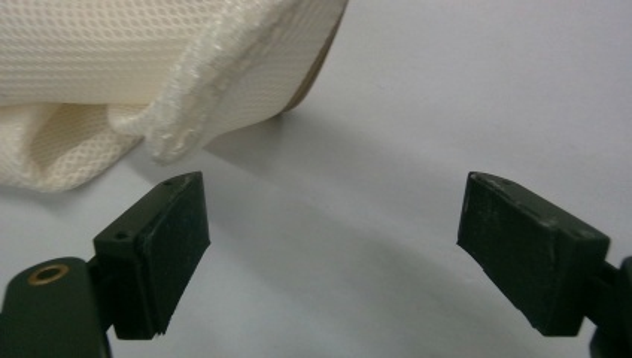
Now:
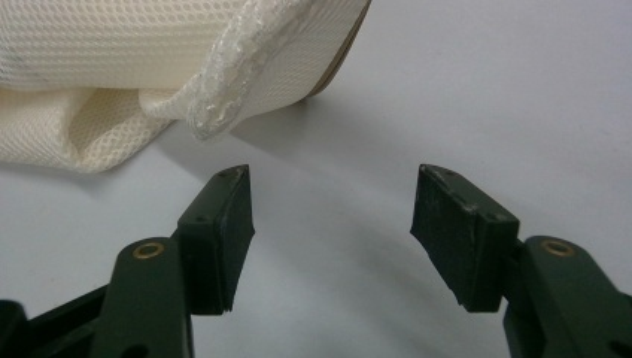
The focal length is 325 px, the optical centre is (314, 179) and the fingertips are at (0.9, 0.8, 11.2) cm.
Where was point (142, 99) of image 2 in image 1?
[110, 114]
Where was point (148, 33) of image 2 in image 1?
[114, 48]
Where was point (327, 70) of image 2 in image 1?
[300, 87]
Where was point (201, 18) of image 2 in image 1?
[171, 33]
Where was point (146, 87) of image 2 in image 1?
[115, 102]
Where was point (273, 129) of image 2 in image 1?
[248, 143]
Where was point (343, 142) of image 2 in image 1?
[320, 157]
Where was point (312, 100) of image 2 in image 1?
[288, 115]
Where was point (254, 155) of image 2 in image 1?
[227, 171]
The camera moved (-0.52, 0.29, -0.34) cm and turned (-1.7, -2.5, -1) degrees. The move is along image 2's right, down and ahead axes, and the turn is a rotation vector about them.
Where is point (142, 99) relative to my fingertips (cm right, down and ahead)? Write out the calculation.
Match in image 1: (110, 114)
Lens distortion: small
With the camera's turn undone = (110, 114) rotated by (1.7, 2.5, 1) degrees = (129, 102)
Shift in x = 129 - 142 = -13 px
Pixels from centre = 129 - 314 = -185 px
Depth = (focal length * move right - pixels from centre * move ahead) / shift = (325 * (-0.52) - (-185) * (-0.34)) / (-13) = (-169 - 62.9) / (-13) = -231.9 / (-13) = 17.8 cm
Right of the camera = (x - centre x) * depth / focal length = (142 - 314) * 17.8 / 325 = -9.4 cm
Down from the camera = (y - centre y) * depth / focal length = (99 - 179) * 17.8 / 325 = -4.4 cm
From the fingertips = (right, down, depth) - fingertips = (-9.4, -4.4, 17.8) - (0.9, 0.8, 11.2) = (-10.3, -5.2, 6.6) cm
Would closing now pinch that exact spot? no
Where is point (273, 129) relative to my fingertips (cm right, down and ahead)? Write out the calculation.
Match in image 1: (248, 143)
Lens distortion: small
With the camera's turn undone = (248, 143) rotated by (1.7, 2.5, 1) degrees = (263, 133)
Shift in x = 263 - 273 = -10 px
Pixels from centre = 263 - 314 = -51 px
Depth = (focal length * move right - pixels from centre * move ahead) / shift = (325 * (-0.52) - (-51) * (-0.34)) / (-10) = (-169 - 17.34) / (-10) = -186.34 / (-10) = 18.6 cm
Right of the camera = (x - centre x) * depth / focal length = (273 - 314) * 18.6 / 325 = -2.3 cm
Down from the camera = (y - centre y) * depth / focal length = (129 - 179) * 18.6 / 325 = -2.9 cm
From the fingertips = (right, down, depth) - fingertips = (-2.3, -2.9, 18.6) - (0.9, 0.8, 11.2) = (-3.2, -3.7, 7.4) cm
Would closing now pinch that exact spot? no
